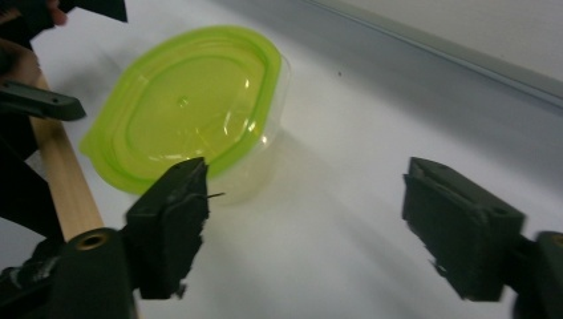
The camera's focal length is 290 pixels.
For this photo, is the point at (x=357, y=134) or the point at (x=150, y=149) closer to the camera? -> The point at (x=150, y=149).
Does the point at (x=365, y=84) or the point at (x=199, y=97) sit farther from the camera? -> The point at (x=365, y=84).
Find the distance between the point at (x=365, y=84) and the point at (x=116, y=33). (Unit: millimeters) -> Approx. 292 mm.
Estimate the camera's range to the point at (x=116, y=33). (Unit: millimeters) -> Approx. 325 mm.
